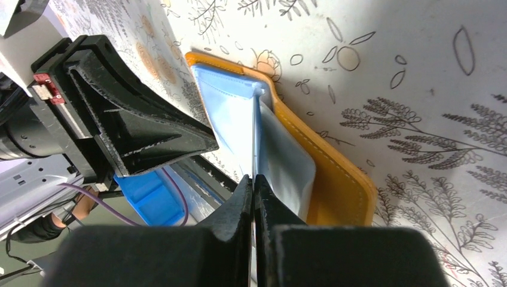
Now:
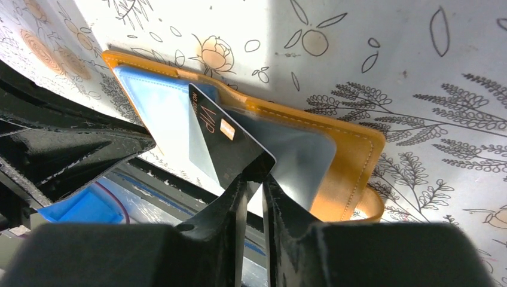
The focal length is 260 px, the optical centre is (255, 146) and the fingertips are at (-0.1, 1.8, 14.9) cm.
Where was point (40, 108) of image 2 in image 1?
[135, 97]
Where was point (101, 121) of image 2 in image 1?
[177, 116]
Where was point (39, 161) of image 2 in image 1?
[127, 139]
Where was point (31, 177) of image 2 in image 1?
[119, 149]
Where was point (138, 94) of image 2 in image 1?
[205, 96]
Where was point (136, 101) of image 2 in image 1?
[205, 102]
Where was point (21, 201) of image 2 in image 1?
[109, 166]
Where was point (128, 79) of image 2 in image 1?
[201, 73]
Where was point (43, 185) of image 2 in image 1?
[126, 158]
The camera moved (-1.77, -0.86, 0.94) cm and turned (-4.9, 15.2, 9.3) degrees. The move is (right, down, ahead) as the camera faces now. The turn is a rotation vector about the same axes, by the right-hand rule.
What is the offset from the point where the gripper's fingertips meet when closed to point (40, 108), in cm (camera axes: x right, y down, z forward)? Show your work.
Same point in image 1: (135, 97)
Lens distortion: small
Corrected for the turn = (135, 97) rotated by (4.9, -15.2, -9.3) degrees = (23, 93)
Parallax in x = 23 - 40 = -17 px
Pixels from centre = 23 - 255 = -232 px
Depth = (focal length × move right - pixels from centre × move ahead) / parallax = (260 × (-1.77) - (-232) × 0.94) / (-17) = (-460.2 - (-218.08)) / (-17) = -242.12 / (-17) = 14.2 cm
Right of the camera ≈ -12.0 cm
Down from the camera ≈ -2.1 cm
Offset = (right, down, depth) - fingertips = (-12.0, -2.1, 14.2) - (-0.1, 1.8, 14.9) = (-11.9, -3.9, -0.7) cm
Between the fingers? no
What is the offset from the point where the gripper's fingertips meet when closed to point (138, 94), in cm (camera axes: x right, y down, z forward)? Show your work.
Same point in image 1: (205, 96)
Lens distortion: small
Corrected for the turn = (205, 96) rotated by (4.9, -15.2, -9.3) degrees = (115, 82)
Parallax in x = 115 - 138 = -23 px
Pixels from centre = 115 - 255 = -140 px
Depth = (focal length × move right - pixels from centre × move ahead) / parallax = (260 × (-1.77) - (-140) × 0.94) / (-23) = (-460.2 - (-131.6)) / (-23) = -328.6 / (-23) = 14.3 cm
Right of the camera = (x - centre x) × depth / focal length = (138 - 255) × 14.3 / 260 = -6.4 cm
Down from the camera = (y - centre y) × depth / focal length = (94 - 146) × 14.3 / 260 = -2.9 cm
Offset = (right, down, depth) - fingertips = (-6.4, -2.9, 14.3) - (-0.1, 1.8, 14.9) = (-6.3, -4.7, -0.6) cm
Between the fingers? no
